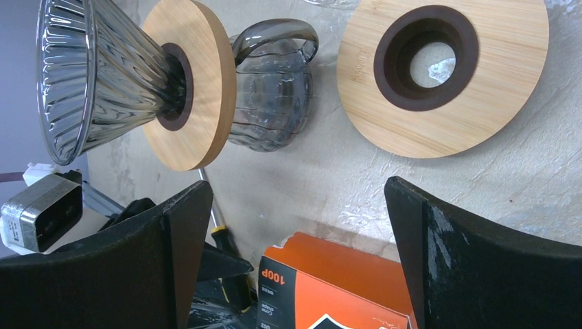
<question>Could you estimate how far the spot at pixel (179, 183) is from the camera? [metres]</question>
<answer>Roughly 0.437 m from the viewpoint.</answer>
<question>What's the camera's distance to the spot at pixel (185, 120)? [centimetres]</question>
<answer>Depth: 20.3 cm.</answer>
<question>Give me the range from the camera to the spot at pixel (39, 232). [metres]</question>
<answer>I'd estimate 0.200 m.</answer>
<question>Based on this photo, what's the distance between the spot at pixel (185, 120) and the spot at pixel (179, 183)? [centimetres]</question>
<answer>Estimated: 25.9 cm.</answer>
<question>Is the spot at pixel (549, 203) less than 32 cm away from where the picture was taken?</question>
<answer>yes</answer>
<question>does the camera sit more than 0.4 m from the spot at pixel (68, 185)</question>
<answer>no</answer>
